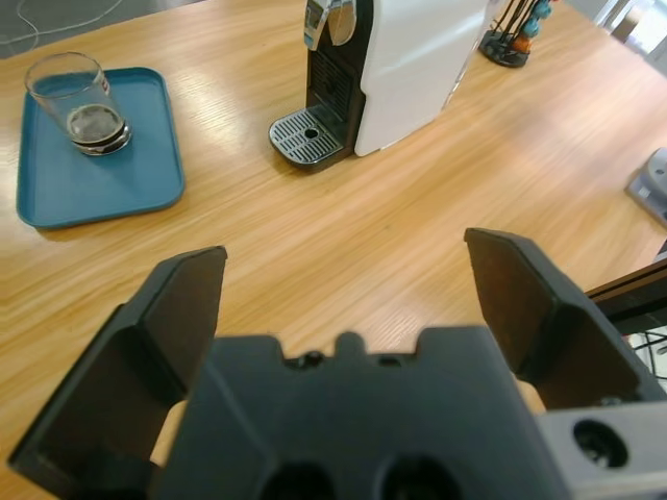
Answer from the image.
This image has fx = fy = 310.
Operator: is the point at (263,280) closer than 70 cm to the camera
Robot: yes
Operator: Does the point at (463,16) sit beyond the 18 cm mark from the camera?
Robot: yes
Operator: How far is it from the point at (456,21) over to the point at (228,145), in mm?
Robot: 306
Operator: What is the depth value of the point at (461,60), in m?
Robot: 0.402
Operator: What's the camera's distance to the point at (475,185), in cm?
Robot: 45.2
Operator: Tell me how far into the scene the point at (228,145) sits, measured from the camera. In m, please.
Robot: 0.411
